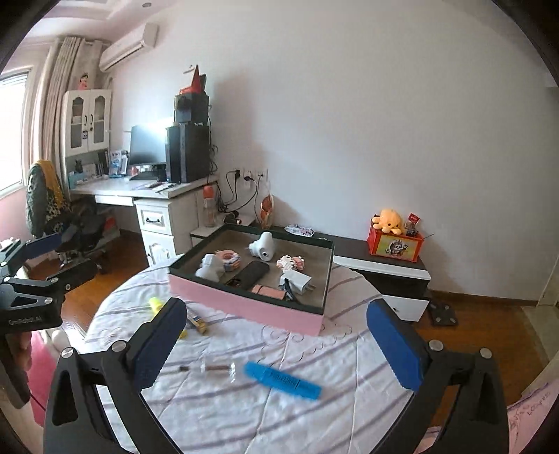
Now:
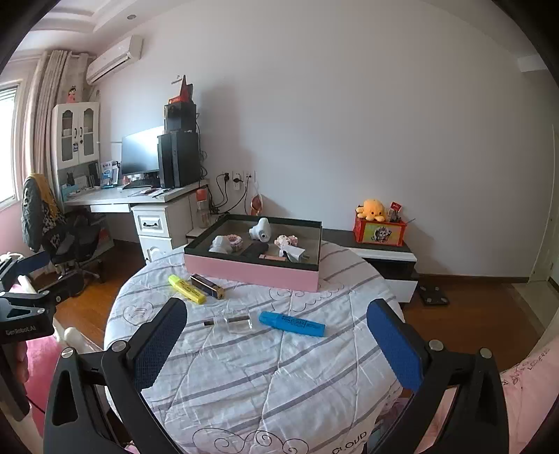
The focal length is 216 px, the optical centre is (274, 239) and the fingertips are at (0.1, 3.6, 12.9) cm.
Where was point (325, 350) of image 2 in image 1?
[315, 419]
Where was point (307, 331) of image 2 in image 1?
[299, 392]
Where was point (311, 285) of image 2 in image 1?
[313, 328]
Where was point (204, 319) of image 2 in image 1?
[182, 360]
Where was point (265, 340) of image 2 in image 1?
[247, 398]
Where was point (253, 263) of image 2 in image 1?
[245, 297]
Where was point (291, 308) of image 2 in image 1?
[285, 358]
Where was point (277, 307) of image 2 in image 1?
[268, 355]
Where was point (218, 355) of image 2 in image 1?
[192, 409]
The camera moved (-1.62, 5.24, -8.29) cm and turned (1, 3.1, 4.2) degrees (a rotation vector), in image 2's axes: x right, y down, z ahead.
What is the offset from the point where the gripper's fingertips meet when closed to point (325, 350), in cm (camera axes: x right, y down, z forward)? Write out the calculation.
Same point in image 1: (315, 419)
Lens distortion: too large to triangulate
Depth by eye ≈ 26.2 cm
Right of the camera ≈ 6.9 cm
Down from the camera ≈ 15.2 cm
Offset = (right, down, depth) − fingertips = (6.9, 15.2, 26.2) − (0.1, 3.6, 12.9) = (6.8, 11.6, 13.3) cm
Between the fingers? no
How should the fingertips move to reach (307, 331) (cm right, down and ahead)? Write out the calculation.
Same point in image 1: (299, 392)
Lens distortion: too large to triangulate
Depth by eye ≈ 28.8 cm
Right of the camera ≈ 4.6 cm
Down from the camera ≈ 13.3 cm
Offset = (right, down, depth) − fingertips = (4.6, 13.3, 28.8) − (0.1, 3.6, 12.9) = (4.5, 9.7, 15.9) cm
Between the fingers? no
